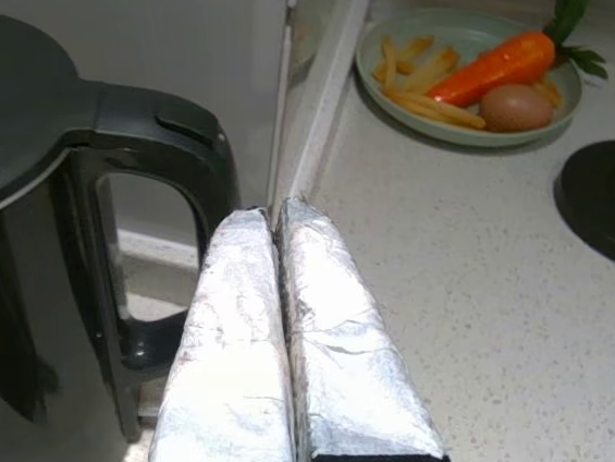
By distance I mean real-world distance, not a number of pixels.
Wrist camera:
> How far do you reckon the spot at (25, 312) is from the spot at (361, 41)?
Roughly 19.4 inches in a straight line.
> Tell me how far it is between the spot at (411, 221) and the spot at (164, 290).
7.8 inches
> Depth of the spot at (164, 290) from the viewer?
About 18.0 inches from the camera.
